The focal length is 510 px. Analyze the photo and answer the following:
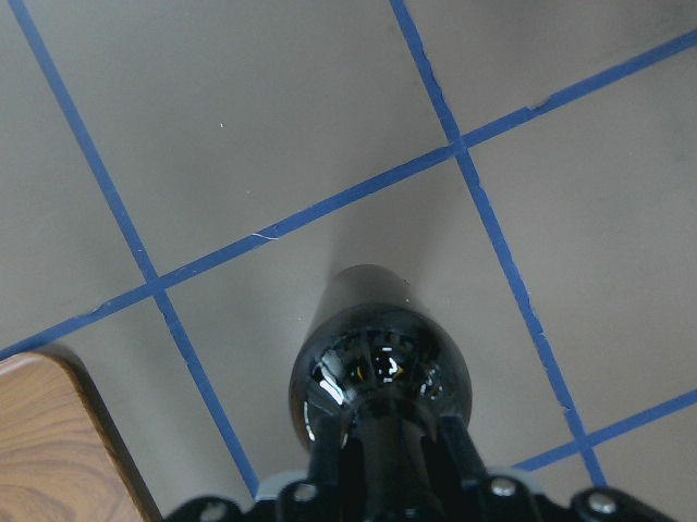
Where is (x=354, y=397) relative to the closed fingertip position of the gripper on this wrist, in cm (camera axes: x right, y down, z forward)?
(-1.0, -0.8, 2.4)

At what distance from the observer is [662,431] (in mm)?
375

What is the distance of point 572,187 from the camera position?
357 millimetres

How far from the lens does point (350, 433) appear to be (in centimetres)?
16.0

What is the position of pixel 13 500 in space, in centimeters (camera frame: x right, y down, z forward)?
(-26.3, 18.8, 39.2)

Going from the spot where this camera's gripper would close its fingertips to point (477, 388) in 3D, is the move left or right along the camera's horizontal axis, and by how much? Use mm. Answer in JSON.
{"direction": "right", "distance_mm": 82}

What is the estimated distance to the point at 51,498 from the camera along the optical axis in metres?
0.39

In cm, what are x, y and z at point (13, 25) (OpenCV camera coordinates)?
(-23.8, -16.7, 35.4)

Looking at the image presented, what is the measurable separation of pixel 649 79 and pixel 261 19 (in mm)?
270

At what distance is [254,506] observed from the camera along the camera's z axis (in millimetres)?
117

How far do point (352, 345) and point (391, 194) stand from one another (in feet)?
0.61

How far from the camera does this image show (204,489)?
0.39m

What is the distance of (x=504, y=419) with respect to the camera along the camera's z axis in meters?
0.38

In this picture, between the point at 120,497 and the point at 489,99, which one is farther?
the point at 120,497

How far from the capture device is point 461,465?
127 millimetres

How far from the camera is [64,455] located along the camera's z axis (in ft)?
1.27

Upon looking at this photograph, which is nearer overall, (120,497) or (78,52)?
(78,52)

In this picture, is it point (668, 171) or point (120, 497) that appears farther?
point (120, 497)

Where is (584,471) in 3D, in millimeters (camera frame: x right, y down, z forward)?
(175, 158, 380)

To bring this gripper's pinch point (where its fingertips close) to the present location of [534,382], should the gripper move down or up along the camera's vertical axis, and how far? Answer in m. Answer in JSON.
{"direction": "down", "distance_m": 0.032}

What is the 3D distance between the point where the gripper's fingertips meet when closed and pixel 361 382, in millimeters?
30

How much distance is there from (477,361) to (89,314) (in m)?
0.29

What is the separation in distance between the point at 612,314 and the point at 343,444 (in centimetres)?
28.6

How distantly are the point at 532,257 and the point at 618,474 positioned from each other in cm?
17.9

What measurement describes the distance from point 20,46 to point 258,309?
0.25m
